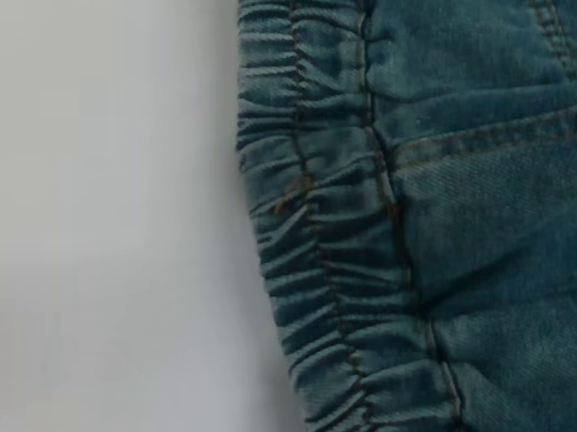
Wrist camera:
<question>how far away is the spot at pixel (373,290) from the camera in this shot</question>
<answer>0.232 meters.</answer>
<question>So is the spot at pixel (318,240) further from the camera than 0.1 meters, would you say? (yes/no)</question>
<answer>Yes.</answer>
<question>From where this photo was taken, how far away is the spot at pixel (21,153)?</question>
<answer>0.261 meters.</answer>
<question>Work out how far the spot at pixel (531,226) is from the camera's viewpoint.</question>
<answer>0.226 meters.</answer>
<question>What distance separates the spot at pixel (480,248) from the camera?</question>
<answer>0.227 meters.</answer>
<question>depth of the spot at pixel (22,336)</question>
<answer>0.240 meters.</answer>
